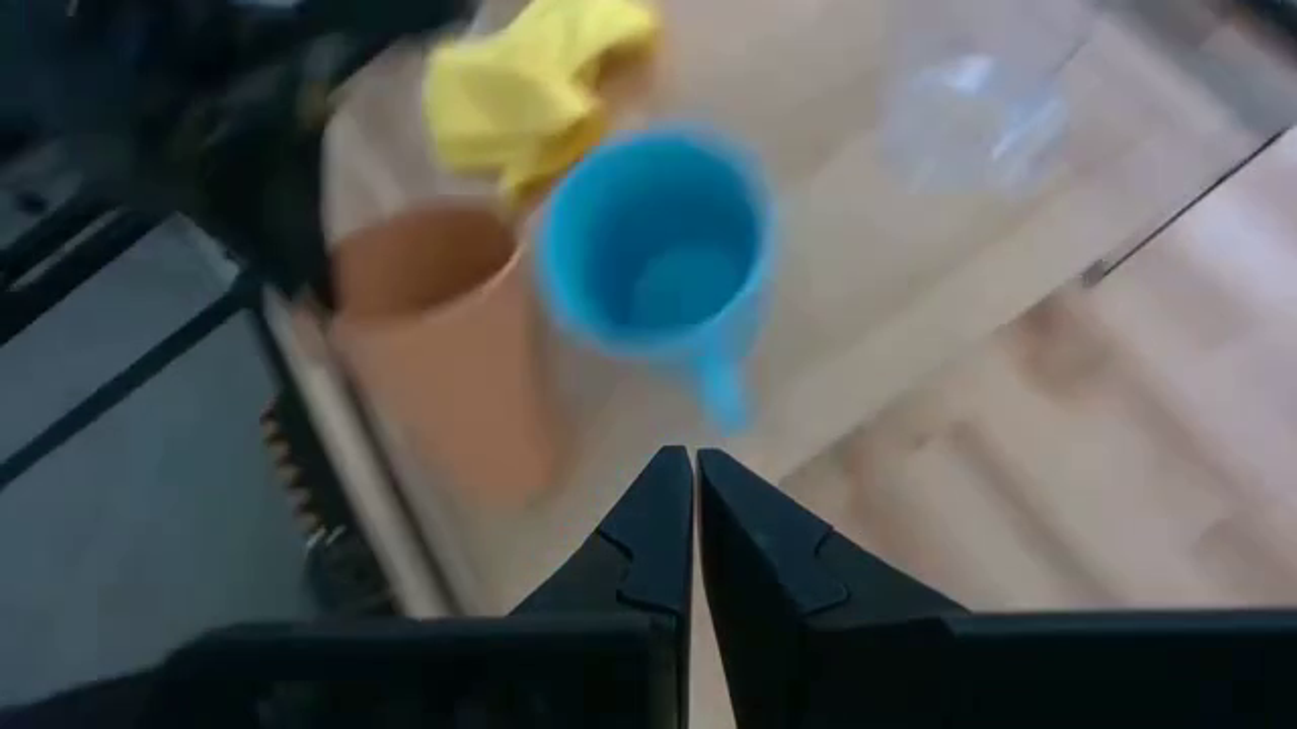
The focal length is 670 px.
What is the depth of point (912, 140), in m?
0.330
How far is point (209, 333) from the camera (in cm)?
162.5
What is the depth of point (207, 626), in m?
1.449
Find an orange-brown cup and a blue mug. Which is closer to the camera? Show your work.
Orange-brown cup: pixel (438, 312), depth ≈ 21.5 cm
Blue mug: pixel (655, 256), depth ≈ 33.2 cm
Depths: 21.5 < 33.2
Closer: orange-brown cup
